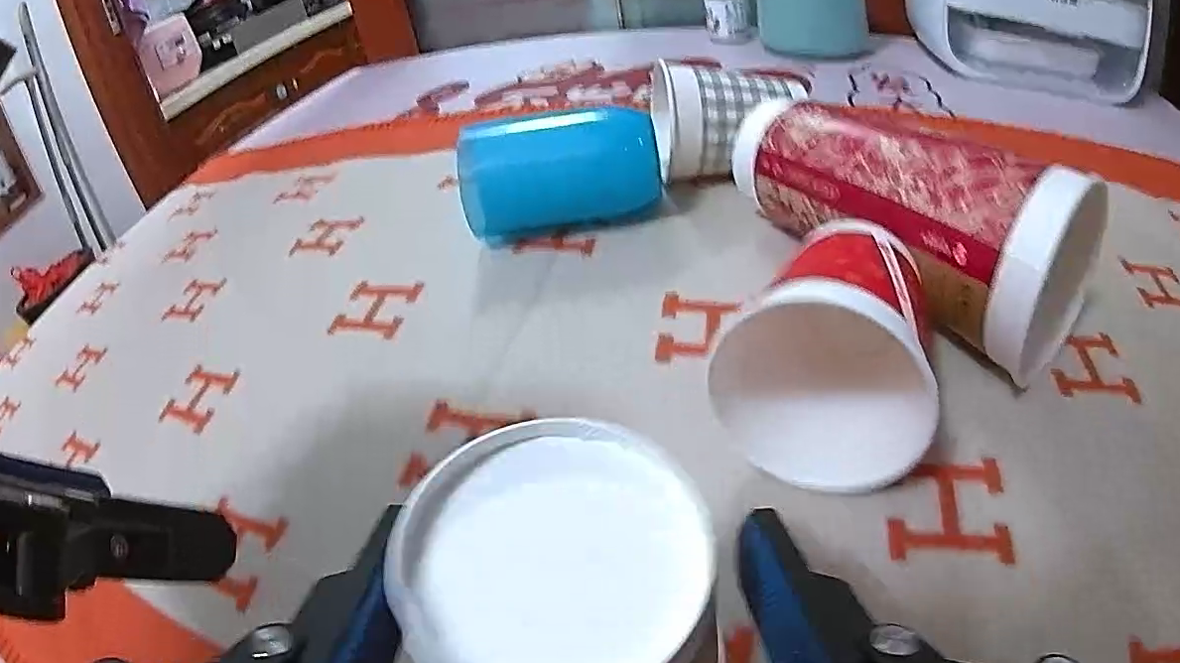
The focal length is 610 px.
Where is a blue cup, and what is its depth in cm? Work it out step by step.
Pixel: (529, 175)
Edges: (459, 186), (658, 153)
Size in pixels = sqrt((658 - 459)**2 + (186 - 153)**2) = 202 px
Actual size ~ 10.4 cm
Depth = focal length * actual size / size in pixels = 610 * 10.4 / 202 = 31.4 cm
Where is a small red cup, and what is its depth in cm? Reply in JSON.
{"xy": [821, 376], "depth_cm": 17.6}
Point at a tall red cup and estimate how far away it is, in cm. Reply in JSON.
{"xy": [1002, 233], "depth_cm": 16.8}
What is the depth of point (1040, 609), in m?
0.141
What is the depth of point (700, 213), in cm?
32.7
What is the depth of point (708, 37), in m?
0.621
